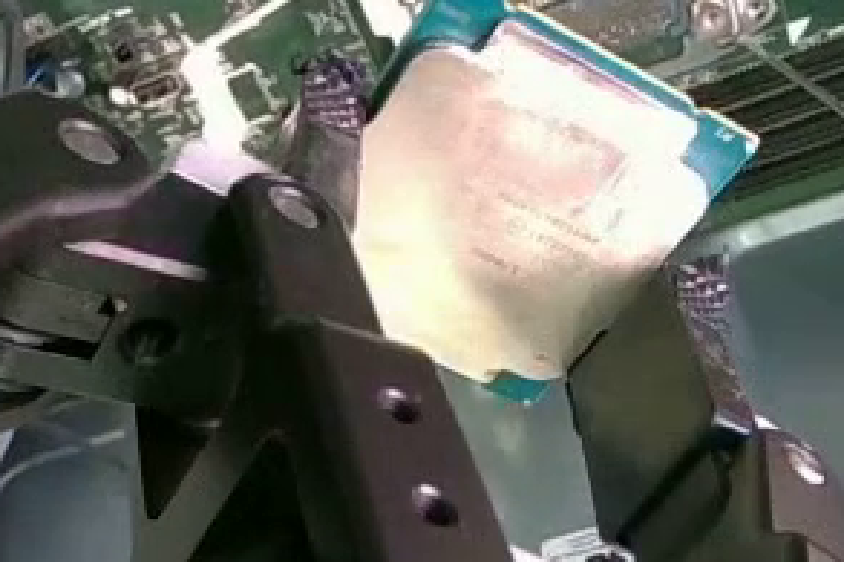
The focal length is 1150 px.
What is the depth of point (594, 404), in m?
0.151
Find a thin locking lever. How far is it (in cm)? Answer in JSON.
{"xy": [842, 108], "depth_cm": 31.4}
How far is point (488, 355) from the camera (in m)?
0.158
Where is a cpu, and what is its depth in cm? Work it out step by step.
Pixel: (537, 183)
Opposite edges: (367, 118), (643, 275)
Span in the image = √((643 - 367)² + (275 - 118)²) = 318 px
Physical span ≈ 4.2 cm
Distance from the camera = focal length · physical span / span in the image = 1150 · 4.2 / 318 = 15.2 cm
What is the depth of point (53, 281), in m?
0.099
